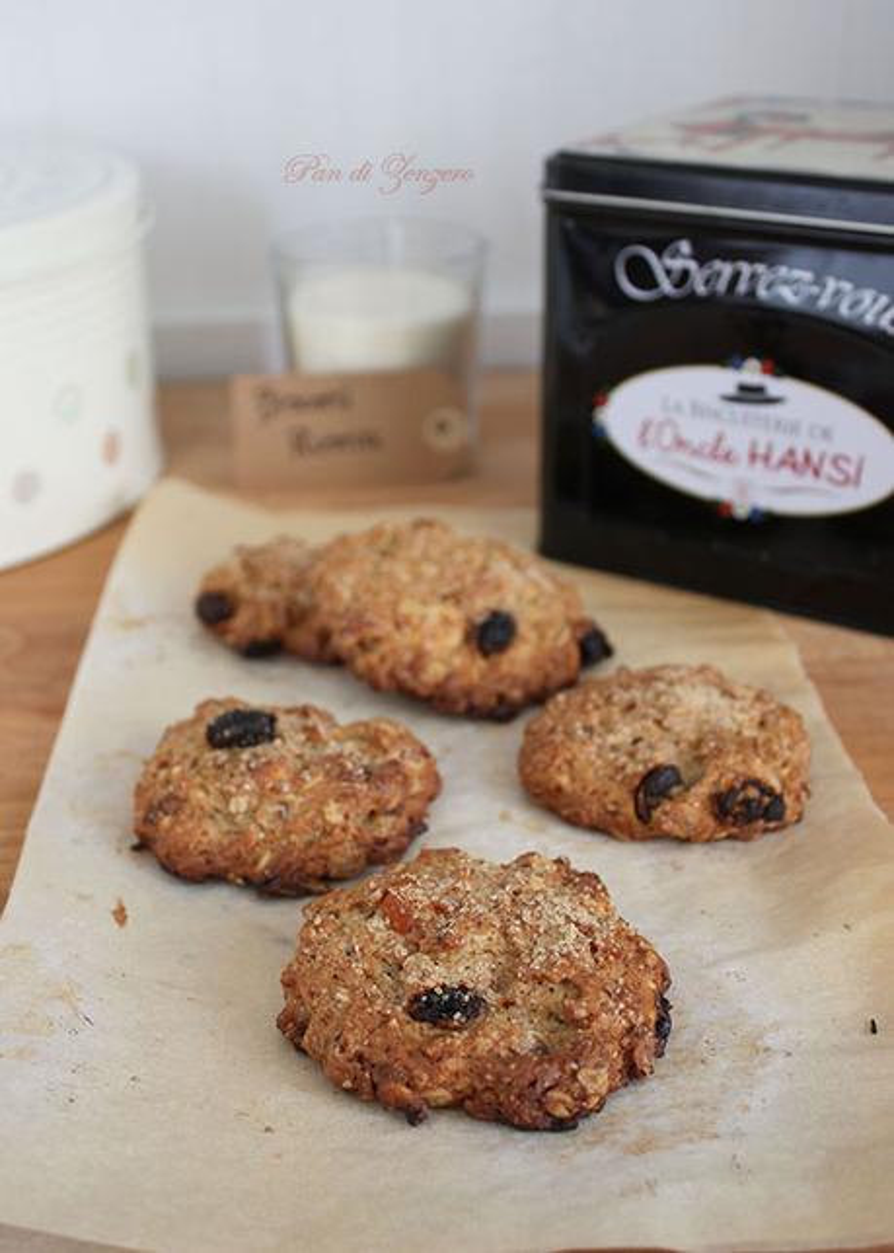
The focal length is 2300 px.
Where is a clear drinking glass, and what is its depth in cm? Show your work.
Pixel: (382, 299)
Edge pixels: (277, 279), (478, 314)
Apparent size = √((478 − 277)² + (314 − 279)²) = 204 px
Real size ≈ 7.5 cm
Depth = focal length × real size / apparent size = 2300 × 7.5 / 204 = 84.6 cm
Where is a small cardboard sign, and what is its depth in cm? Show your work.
Pixel: (349, 429)
Edge pixels: (234, 431), (468, 427)
Apparent size = √((468 − 234)² + (431 − 427)²) = 234 px
Real size ≈ 8.6 cm
Depth = focal length × real size / apparent size = 2300 × 8.6 / 234 = 84.5 cm
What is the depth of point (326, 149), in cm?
86.6
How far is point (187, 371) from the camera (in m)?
0.951
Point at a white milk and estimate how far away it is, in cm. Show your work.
Pixel: (376, 320)
Edge pixels: (289, 322), (470, 316)
Apparent size = √((470 − 289)² + (322 − 316)²) = 181 px
Real size ≈ 6.6 cm
Depth = focal length × real size / apparent size = 2300 × 6.6 / 181 = 83.9 cm
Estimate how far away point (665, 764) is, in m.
0.654
